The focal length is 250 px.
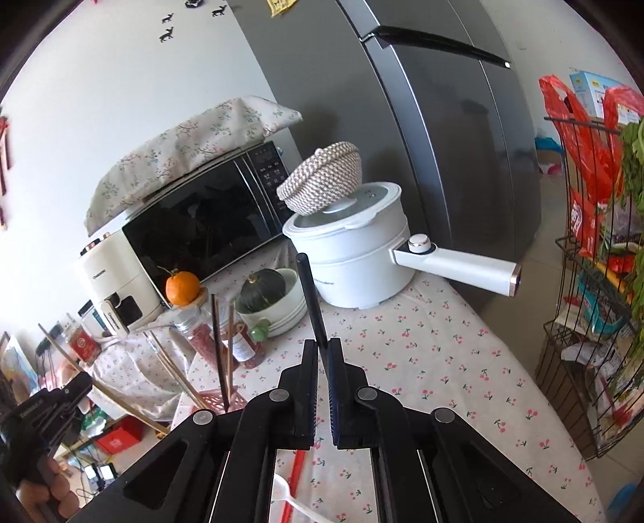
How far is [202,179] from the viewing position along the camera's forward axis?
19.90 inches

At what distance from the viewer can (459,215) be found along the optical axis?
0.479m

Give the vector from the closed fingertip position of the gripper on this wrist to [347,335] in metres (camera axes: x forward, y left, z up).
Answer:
(0.297, -0.039, -0.056)

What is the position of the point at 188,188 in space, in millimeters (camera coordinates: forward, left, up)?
(496, 323, 226)

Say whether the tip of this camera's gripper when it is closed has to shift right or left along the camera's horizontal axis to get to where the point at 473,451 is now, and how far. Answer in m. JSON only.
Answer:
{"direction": "right", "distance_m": 0.039}

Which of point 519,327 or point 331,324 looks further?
point 519,327

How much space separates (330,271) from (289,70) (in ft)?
2.225

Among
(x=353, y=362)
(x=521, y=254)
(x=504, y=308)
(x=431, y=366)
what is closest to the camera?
(x=431, y=366)

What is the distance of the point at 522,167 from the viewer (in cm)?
60.9

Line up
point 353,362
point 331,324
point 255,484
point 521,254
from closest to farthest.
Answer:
point 255,484, point 353,362, point 331,324, point 521,254

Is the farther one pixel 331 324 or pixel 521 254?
pixel 521 254

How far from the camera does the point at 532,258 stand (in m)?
0.745

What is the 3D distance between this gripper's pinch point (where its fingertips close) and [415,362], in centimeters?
24.8

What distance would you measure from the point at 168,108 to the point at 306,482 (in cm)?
111.2

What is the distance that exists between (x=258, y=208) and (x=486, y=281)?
1.725 ft

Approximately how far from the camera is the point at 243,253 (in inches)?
24.25

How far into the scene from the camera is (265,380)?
403mm

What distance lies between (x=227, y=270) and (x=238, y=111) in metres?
0.421

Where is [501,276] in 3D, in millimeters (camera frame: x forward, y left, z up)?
(249, -219, 7)

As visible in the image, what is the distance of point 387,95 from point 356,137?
0.169 m

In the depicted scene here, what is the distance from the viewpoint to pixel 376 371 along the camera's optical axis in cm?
34.1

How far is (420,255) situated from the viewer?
34.7cm

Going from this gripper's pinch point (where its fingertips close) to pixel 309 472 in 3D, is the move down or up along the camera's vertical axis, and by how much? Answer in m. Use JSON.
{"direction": "down", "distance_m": 0.197}

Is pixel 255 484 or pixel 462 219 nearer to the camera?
pixel 255 484

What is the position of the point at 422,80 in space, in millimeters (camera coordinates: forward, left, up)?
(336, -194, 398)

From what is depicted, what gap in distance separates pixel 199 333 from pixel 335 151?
0.392m

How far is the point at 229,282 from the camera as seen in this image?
2.123ft
